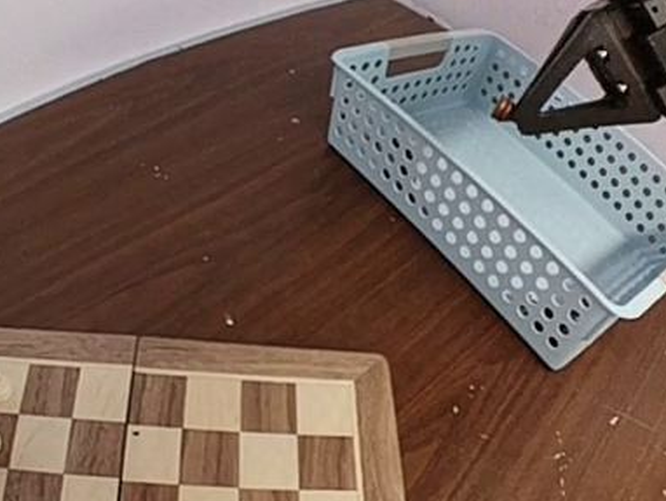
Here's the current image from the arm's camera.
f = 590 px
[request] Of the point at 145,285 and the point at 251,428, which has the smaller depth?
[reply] point at 251,428
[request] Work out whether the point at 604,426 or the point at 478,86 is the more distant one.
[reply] point at 478,86
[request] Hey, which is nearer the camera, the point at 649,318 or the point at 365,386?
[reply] point at 365,386
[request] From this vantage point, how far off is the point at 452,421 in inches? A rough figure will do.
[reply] 14
